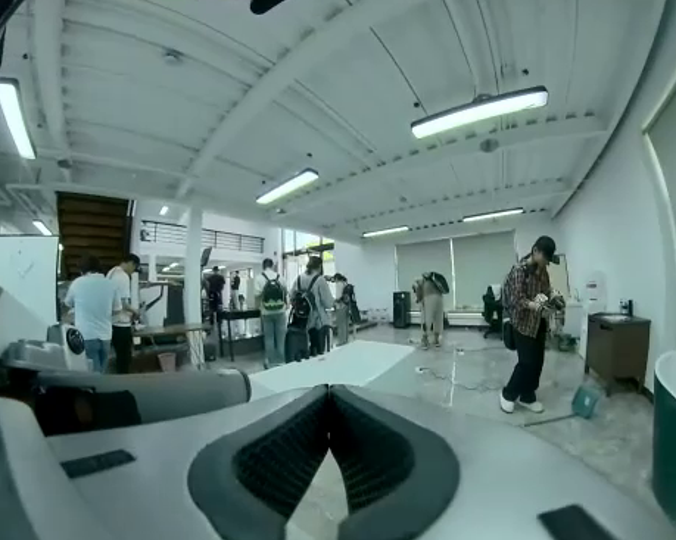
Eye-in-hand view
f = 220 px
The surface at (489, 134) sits 83 inches from the camera.
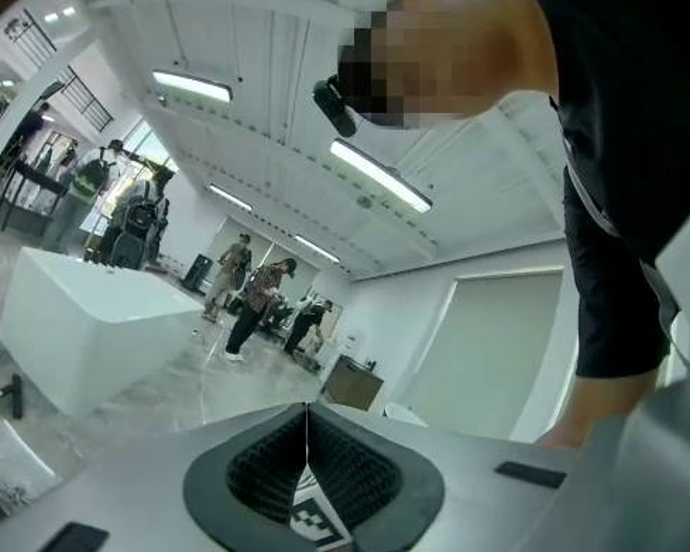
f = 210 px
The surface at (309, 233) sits 192 inches from the camera.
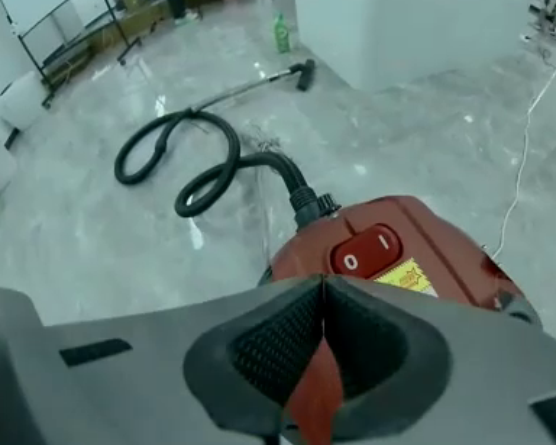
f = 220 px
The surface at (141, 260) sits 29 inches from the camera.
